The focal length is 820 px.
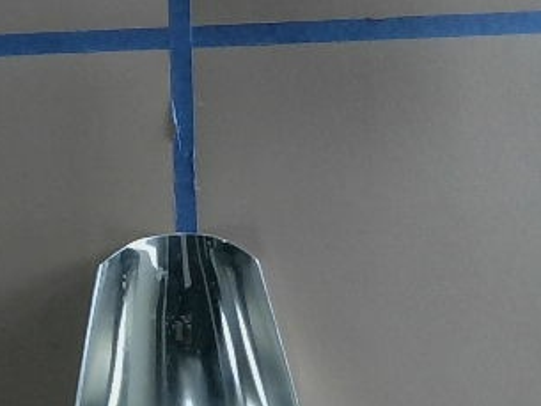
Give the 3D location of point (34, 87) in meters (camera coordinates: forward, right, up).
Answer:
(0.370, -0.107, 0.053)

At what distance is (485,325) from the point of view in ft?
1.227

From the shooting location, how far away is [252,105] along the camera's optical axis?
0.374 meters

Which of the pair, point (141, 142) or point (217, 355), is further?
point (141, 142)

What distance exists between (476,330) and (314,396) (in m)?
0.078

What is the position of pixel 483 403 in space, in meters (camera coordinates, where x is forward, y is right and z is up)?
(0.373, 0.096, -0.090)

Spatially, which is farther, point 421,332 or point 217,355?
point 421,332

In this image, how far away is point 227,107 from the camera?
373 mm

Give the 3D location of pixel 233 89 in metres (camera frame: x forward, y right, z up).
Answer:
(0.374, -0.017, 0.051)

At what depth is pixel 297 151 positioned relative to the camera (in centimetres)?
37.4

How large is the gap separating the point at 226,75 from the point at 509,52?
12.8 cm

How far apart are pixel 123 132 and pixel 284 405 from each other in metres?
0.141

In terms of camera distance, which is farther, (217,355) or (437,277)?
(437,277)

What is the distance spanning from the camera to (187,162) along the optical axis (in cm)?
37.1

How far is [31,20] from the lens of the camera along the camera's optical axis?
37.1 cm

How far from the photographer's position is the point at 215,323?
1.148 feet

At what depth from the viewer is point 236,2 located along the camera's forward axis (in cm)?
37.5

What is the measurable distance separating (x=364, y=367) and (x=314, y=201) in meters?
0.079

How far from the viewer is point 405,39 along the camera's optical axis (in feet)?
1.239

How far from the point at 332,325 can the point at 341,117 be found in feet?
0.308

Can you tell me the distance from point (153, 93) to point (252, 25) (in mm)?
54
